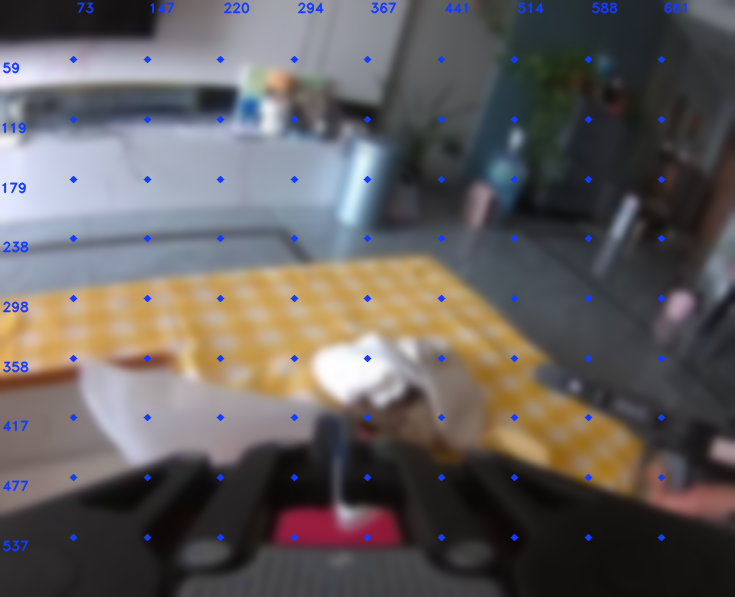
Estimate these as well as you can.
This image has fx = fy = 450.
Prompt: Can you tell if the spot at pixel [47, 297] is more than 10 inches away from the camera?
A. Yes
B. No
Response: A.

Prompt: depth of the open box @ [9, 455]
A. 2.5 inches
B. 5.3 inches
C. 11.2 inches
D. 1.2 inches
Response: C.

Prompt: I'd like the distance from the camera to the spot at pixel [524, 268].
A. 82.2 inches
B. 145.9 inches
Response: A.

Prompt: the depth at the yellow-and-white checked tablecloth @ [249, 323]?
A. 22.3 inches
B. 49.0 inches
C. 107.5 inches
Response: A.

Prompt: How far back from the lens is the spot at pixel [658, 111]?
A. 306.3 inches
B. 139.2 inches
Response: B.

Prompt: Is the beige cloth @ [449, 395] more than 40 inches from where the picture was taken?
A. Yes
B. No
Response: B.

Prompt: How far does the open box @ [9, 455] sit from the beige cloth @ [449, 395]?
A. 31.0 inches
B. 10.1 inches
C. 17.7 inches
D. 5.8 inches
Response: C.

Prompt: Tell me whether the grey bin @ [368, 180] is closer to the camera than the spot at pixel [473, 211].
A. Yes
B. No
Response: A.

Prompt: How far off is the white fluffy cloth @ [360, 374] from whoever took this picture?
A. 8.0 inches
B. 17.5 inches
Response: B.

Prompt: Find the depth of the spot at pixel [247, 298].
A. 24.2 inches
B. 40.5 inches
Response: A.

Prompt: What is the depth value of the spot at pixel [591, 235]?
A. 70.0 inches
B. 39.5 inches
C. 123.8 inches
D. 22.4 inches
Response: C.

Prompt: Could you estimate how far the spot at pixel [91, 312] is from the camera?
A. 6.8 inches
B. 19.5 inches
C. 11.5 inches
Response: B.

